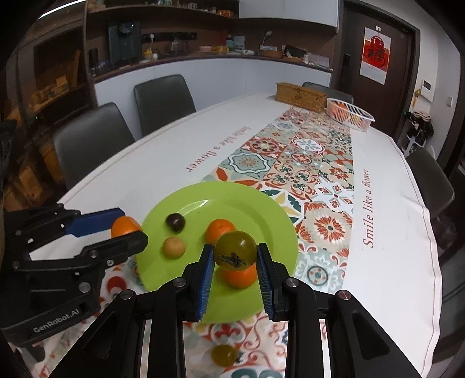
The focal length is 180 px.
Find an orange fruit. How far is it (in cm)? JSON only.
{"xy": [218, 227], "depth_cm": 21.8}
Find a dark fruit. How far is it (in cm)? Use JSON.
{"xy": [175, 221], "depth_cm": 23.6}
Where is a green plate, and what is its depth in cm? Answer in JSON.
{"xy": [204, 202], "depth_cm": 28.3}
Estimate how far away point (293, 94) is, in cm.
73.7
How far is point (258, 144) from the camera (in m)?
0.449
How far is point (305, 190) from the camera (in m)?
0.326
